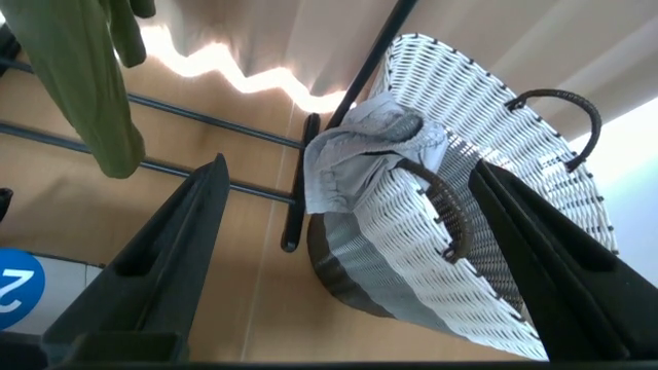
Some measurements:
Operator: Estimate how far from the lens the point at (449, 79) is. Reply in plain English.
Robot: About 608mm.
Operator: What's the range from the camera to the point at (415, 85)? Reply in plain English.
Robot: The depth is 646mm.
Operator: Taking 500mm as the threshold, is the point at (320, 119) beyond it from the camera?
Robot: yes
